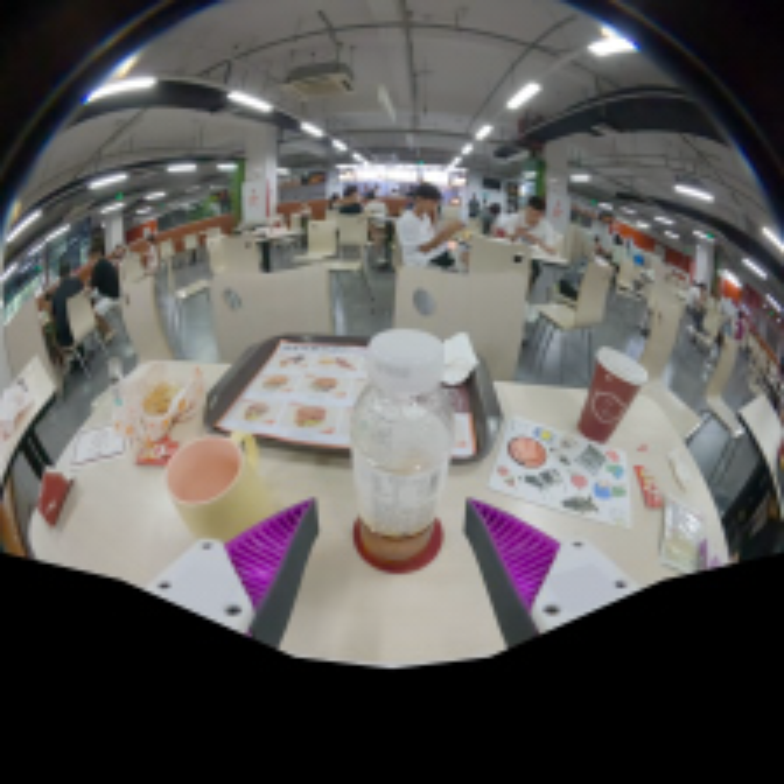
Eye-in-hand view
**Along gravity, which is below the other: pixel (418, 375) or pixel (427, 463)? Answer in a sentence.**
It's pixel (427, 463).

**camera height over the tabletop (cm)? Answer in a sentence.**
It's 28.2 cm up.

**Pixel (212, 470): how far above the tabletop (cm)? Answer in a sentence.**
It's 5.4 cm up.

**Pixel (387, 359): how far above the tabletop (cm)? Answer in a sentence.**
Its height is 20.8 cm.

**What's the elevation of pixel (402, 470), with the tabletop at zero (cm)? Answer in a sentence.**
Its height is 14.8 cm.

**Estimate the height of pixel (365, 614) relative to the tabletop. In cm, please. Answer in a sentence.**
Its height is 0.0 cm.

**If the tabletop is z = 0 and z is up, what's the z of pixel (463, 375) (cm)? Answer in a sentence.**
It's 2.4 cm up.

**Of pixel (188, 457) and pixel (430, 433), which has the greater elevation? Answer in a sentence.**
Pixel (430, 433) is higher.

